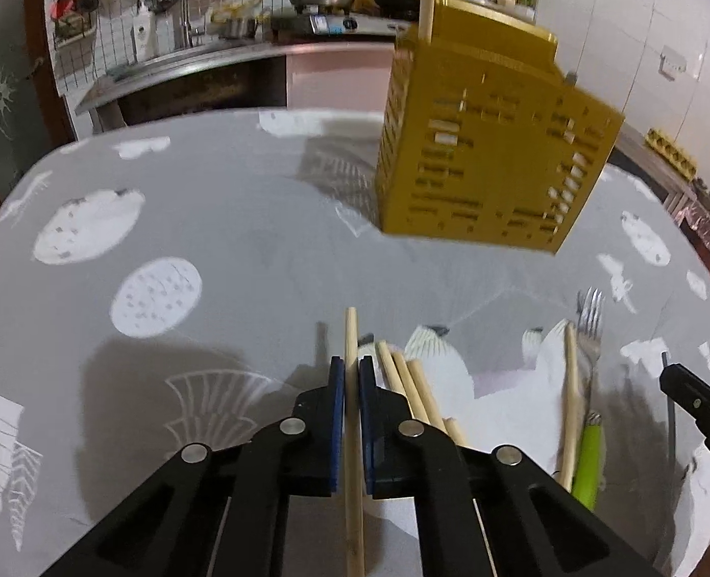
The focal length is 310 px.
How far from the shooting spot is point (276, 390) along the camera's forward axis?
138 millimetres

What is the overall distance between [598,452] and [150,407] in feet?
0.776

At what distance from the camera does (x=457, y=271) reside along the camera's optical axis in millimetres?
196

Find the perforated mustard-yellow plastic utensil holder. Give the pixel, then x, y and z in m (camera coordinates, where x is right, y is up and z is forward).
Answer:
[488,162], at (0.080, 0.076, 0.167)

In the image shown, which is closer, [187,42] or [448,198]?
[448,198]

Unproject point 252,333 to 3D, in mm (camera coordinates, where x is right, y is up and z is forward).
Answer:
(-52, -23, 155)

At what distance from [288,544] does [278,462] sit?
2.80 inches

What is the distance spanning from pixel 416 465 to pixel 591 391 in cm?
15.4

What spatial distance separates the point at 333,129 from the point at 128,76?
2.802 ft

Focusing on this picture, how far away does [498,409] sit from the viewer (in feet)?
0.460

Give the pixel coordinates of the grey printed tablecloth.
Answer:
(227, 230)

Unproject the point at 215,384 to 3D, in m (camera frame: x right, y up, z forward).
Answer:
(-0.067, -0.046, 0.136)

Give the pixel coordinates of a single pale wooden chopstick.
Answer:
(352,423)

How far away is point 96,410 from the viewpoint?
4.42 inches

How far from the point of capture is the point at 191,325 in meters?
0.152

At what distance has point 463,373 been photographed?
0.153 meters

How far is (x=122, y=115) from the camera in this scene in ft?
2.094

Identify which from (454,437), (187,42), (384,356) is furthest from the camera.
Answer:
(187,42)

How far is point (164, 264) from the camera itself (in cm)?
17.5

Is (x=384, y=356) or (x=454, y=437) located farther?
(x=384, y=356)
